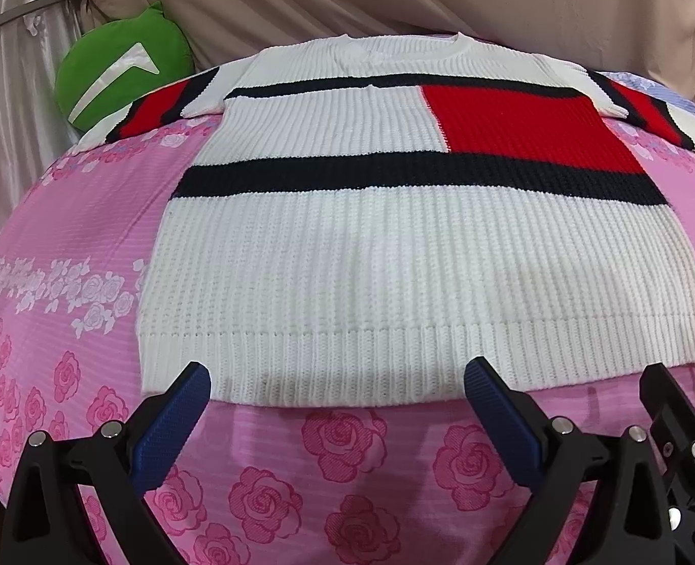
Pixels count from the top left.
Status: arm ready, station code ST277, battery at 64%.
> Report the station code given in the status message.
The station code is ST277.
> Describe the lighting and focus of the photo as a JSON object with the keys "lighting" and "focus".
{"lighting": "bright and fairly even, with soft shadows", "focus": "mostly sharp"}
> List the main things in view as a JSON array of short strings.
["white sweater with red and dark stripes", "pink bedding with rose print", "round green cushion with a white mark", "beige curtain", "black gripper fingers with blue pads"]
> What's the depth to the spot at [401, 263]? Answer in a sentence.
Along the camera's viewing axis, the spot at [401, 263] is 15.7 centimetres out.
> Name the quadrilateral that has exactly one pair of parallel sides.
a trapezoid (trapezium)
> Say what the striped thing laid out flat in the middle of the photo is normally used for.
wearing to keep warm
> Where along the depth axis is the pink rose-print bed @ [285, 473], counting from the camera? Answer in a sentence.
The pink rose-print bed @ [285, 473] is at a depth of 11.4 centimetres.
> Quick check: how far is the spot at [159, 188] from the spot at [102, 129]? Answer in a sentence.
The actual distance between the spot at [159, 188] and the spot at [102, 129] is close to 37.1 centimetres.
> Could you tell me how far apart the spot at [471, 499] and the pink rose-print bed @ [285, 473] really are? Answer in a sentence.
The segment joining the spot at [471, 499] and the pink rose-print bed @ [285, 473] has a length of 7.9 centimetres.
